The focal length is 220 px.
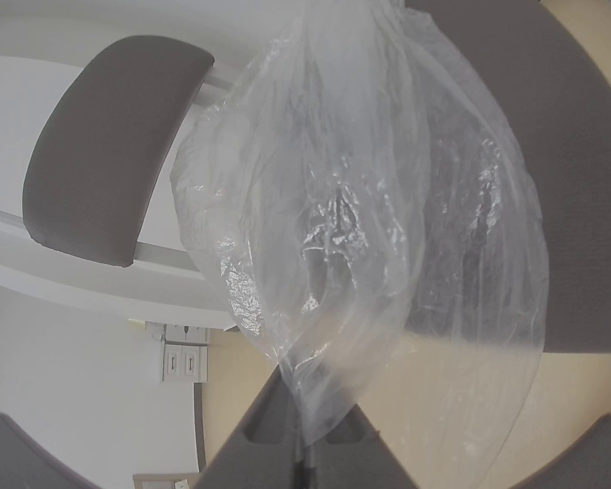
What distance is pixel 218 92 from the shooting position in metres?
0.342

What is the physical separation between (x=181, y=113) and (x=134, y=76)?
100mm

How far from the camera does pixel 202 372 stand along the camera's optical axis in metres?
1.859

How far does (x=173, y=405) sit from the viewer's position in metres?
1.645

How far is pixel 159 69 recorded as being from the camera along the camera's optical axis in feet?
0.816

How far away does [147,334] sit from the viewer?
1703 millimetres

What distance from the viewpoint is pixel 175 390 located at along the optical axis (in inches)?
67.03

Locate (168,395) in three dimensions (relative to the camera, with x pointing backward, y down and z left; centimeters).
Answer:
(-164.0, 145.1, 131.4)

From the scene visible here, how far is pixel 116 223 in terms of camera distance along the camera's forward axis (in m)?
0.224

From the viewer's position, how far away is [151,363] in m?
1.624

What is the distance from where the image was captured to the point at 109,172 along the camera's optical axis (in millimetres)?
219

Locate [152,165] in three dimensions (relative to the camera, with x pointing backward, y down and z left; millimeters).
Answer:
(-254, -109, 209)

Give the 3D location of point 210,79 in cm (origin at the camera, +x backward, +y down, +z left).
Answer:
(-32.6, -30.3, 17.3)

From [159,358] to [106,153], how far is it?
2.192 metres

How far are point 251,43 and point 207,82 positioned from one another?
245 millimetres
